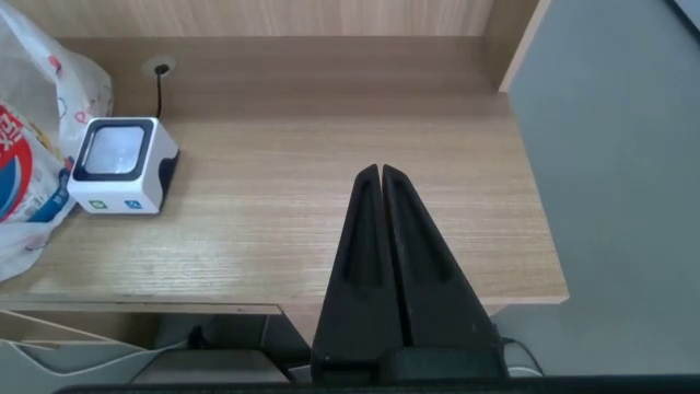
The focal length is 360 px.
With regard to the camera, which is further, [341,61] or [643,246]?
[643,246]

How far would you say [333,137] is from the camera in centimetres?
54.0

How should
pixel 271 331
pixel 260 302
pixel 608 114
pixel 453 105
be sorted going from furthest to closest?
1. pixel 608 114
2. pixel 271 331
3. pixel 453 105
4. pixel 260 302

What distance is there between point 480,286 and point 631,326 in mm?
1012

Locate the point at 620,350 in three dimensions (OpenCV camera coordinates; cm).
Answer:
(80.3, 46.5, 105.7)

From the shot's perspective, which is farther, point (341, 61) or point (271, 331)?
point (271, 331)

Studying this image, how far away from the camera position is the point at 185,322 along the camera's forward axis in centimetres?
107.2

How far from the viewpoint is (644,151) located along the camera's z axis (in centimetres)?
144.0

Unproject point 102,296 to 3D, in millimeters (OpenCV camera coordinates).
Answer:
(-295, 120, 418)

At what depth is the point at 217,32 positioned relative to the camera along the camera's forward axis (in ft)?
2.121

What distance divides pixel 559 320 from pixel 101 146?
125.5cm

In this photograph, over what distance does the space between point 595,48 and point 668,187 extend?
83.6 centimetres

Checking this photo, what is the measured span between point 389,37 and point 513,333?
3.069 feet

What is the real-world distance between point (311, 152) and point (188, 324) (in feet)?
2.703

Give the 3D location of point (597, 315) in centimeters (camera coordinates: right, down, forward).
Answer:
(77.1, 37.8, 111.0)

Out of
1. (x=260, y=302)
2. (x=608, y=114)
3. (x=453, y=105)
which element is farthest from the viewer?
(x=608, y=114)

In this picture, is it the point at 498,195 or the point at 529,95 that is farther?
the point at 529,95

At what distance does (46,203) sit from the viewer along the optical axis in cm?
44.6

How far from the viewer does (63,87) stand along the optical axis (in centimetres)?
46.1

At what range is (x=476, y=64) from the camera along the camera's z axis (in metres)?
0.626

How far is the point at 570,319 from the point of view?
1.107m

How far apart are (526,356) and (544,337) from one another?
0.275 feet

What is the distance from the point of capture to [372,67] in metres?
0.621
